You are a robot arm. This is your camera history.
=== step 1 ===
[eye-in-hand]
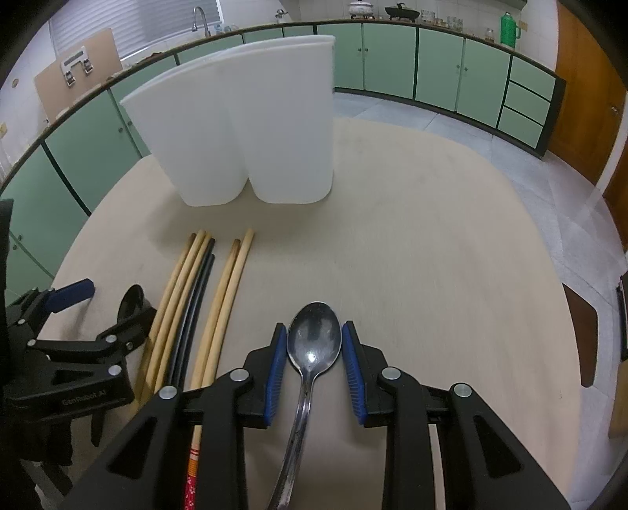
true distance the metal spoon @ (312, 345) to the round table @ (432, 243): 4.1 inches.
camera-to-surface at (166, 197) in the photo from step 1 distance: 8.5 inches.
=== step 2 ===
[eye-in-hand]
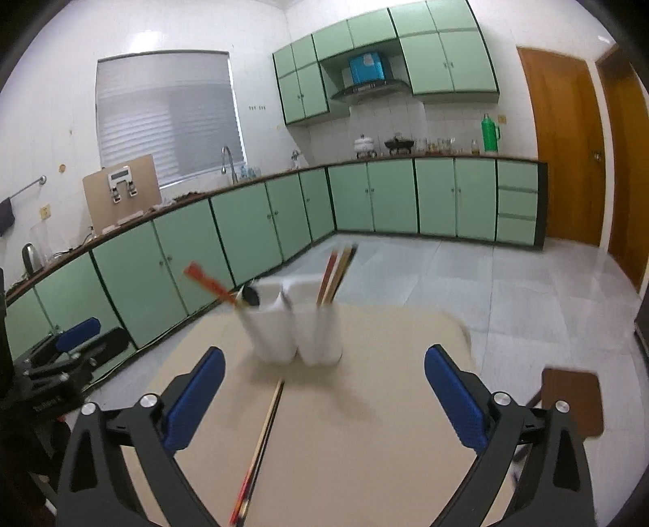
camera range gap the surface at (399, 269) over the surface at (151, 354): 19.8 inches.
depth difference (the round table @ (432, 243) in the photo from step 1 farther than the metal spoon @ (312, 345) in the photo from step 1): 1.3 inches.
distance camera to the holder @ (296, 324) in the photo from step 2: 13.0 inches.
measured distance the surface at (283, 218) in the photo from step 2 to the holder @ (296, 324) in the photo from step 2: 71.7 inches.
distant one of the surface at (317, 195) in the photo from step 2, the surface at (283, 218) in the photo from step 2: The surface at (317, 195) in the photo from step 2.
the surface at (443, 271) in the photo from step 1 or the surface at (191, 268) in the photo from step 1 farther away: The surface at (191, 268) in the photo from step 1.
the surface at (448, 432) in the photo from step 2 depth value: 8.9 inches.
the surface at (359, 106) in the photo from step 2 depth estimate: 93.3 inches.
